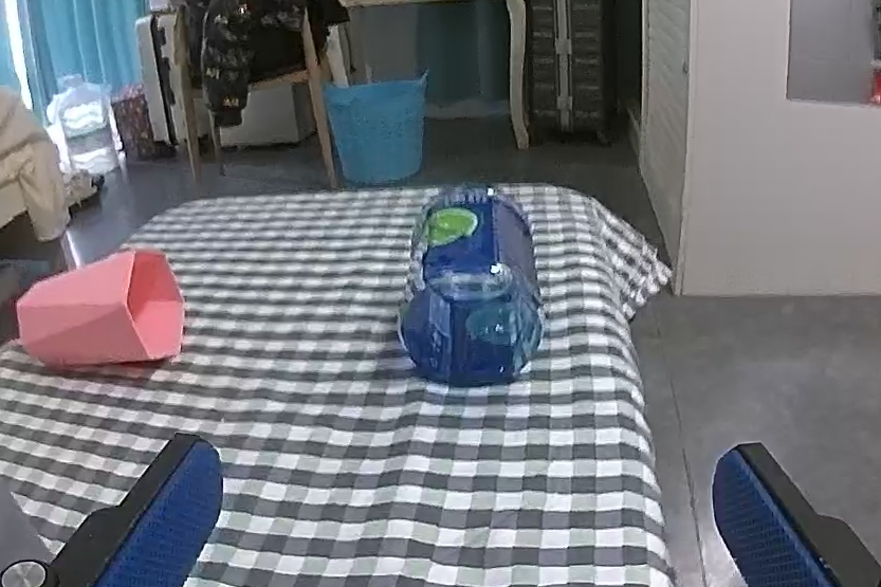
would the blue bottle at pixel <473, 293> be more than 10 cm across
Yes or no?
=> no
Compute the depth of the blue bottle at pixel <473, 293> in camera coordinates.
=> Estimated at 0.291 m.
